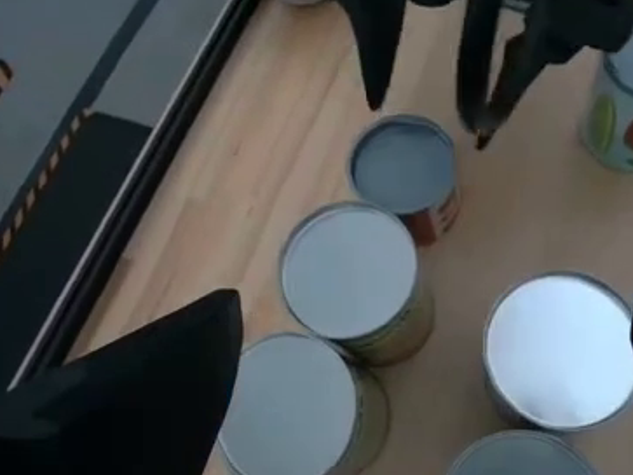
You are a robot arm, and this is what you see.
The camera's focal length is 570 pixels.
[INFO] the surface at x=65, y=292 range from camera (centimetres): 57.8
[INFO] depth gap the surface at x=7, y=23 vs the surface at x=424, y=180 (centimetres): 177.4
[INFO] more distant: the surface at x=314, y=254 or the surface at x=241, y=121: surface at x=241, y=121
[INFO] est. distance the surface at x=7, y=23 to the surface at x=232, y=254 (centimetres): 196.6
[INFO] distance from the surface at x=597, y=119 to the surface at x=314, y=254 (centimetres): 19.4
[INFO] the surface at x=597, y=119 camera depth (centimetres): 32.2
